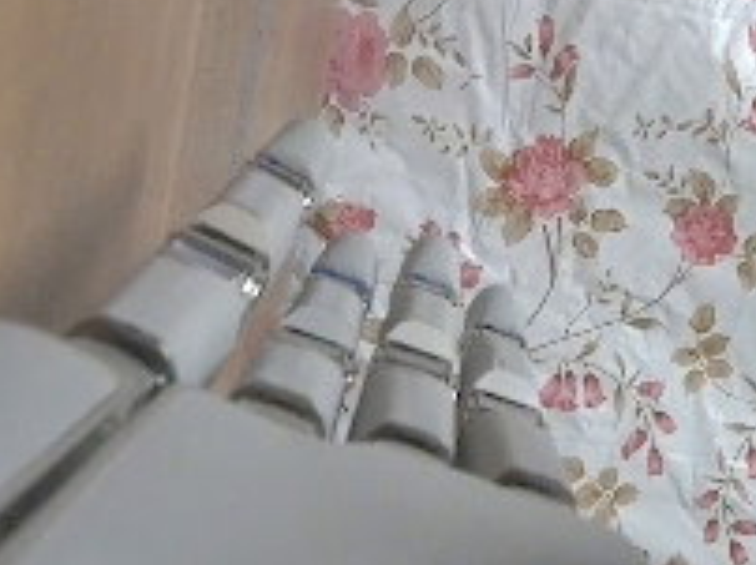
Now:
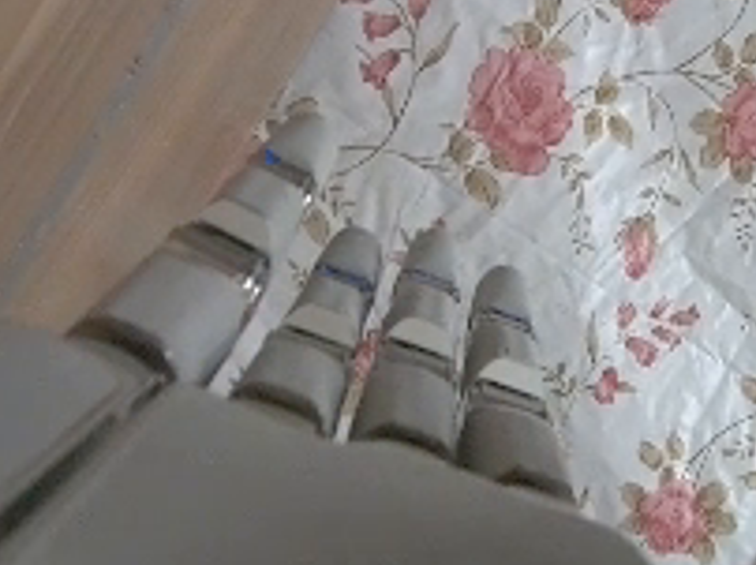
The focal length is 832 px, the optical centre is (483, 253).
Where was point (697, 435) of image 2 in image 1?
out of view
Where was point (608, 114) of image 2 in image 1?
out of view
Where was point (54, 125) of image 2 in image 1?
[236, 26]
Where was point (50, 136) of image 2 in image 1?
[236, 39]
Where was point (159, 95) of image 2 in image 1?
out of view
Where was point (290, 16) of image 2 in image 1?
out of view
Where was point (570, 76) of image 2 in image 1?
out of view
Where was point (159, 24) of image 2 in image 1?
out of view
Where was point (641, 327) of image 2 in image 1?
out of view
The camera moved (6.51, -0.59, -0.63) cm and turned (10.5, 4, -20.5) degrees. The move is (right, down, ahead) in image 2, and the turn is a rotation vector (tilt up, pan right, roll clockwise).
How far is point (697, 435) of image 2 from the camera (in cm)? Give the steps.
Same point in image 1: out of view, so can't triangulate
Depth by eye ≈ 62.9 cm
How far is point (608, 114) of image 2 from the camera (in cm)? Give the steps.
Same point in image 1: out of view, so can't triangulate
Depth by eye ≈ 60.5 cm
